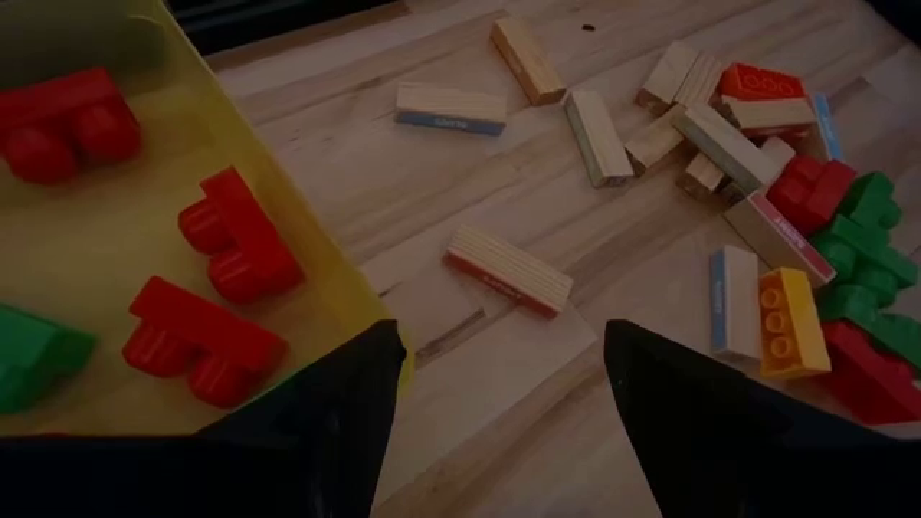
1. A gripper heading camera-left to come level with the small red block at x=225, y=225 halts here. Which error is this, stopped short or overshot?
Stopped short.
2. Of the two sideways gaps around the small red block at x=225, y=225, is the gap to the left border the larger one?
No.
